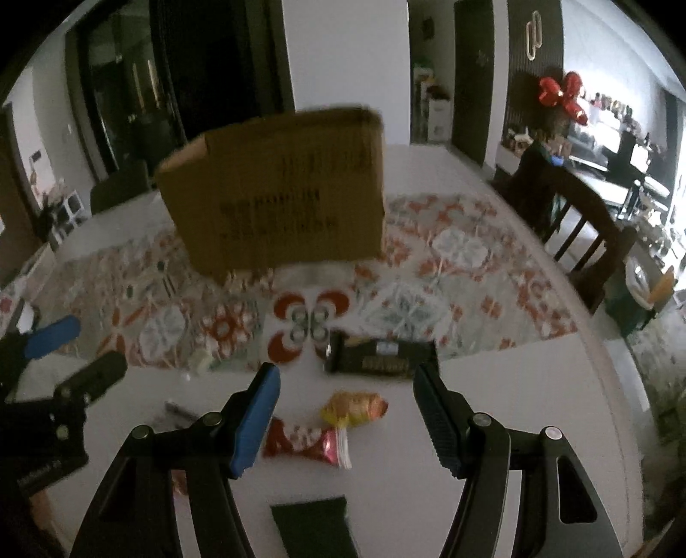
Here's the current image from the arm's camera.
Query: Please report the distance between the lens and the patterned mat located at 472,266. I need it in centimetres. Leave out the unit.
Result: 27.9
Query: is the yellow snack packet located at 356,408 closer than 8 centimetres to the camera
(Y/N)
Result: N
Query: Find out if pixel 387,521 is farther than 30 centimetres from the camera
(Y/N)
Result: N
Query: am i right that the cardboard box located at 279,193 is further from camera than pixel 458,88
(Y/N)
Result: N
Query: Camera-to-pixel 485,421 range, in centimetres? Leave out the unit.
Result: 7.0
